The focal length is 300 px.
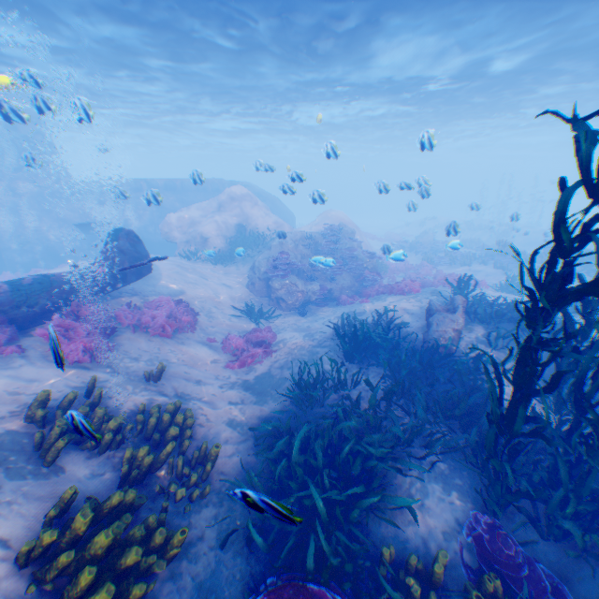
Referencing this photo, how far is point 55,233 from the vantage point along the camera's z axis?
2094 centimetres

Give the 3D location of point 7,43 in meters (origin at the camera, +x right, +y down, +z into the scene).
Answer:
(-14.99, -13.12, 15.35)

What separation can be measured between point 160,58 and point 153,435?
20.6 metres

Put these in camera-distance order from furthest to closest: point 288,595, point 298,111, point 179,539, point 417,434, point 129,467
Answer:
point 298,111
point 417,434
point 129,467
point 179,539
point 288,595

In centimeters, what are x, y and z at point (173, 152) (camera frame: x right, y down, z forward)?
(-2404, -2815, 5719)

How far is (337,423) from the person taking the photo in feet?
22.8

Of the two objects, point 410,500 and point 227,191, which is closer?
point 410,500

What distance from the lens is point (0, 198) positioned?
1980 cm

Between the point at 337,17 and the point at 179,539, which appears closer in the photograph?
the point at 179,539

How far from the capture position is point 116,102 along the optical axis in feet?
83.6

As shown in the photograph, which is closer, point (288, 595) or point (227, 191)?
point (288, 595)

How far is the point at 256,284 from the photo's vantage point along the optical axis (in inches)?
628

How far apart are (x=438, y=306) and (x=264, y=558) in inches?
335

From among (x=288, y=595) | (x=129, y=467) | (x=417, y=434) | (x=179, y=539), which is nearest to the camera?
(x=288, y=595)

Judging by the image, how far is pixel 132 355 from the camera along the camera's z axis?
8188mm

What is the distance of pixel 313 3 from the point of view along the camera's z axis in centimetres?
1216

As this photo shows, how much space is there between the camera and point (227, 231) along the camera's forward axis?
20312 millimetres

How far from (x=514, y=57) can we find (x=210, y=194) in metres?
23.3

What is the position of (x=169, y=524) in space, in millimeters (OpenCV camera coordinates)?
(-2014, 3497, 4652)

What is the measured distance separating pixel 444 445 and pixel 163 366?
6.56 meters

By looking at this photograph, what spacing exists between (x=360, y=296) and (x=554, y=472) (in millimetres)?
10674

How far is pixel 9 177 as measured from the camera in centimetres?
2102

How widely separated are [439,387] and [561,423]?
2638 millimetres
